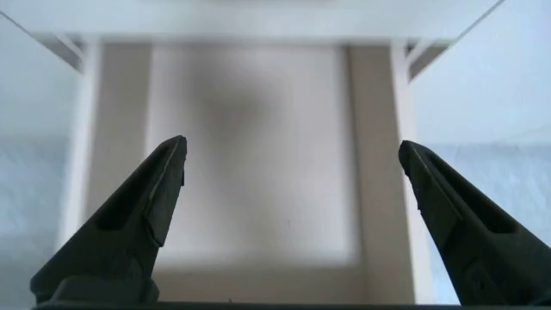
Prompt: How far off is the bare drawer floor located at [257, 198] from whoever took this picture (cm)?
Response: I'd say 40.4 cm.

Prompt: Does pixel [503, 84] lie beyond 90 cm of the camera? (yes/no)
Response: No.

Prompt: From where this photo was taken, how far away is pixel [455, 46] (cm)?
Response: 30.8 cm, roughly.

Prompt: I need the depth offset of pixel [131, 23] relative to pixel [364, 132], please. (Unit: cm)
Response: Approximately -13.2 cm.

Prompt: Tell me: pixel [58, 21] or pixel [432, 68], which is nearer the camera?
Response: The closer one is pixel [58, 21].

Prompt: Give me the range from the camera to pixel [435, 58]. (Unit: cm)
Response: About 33.1 cm from the camera.

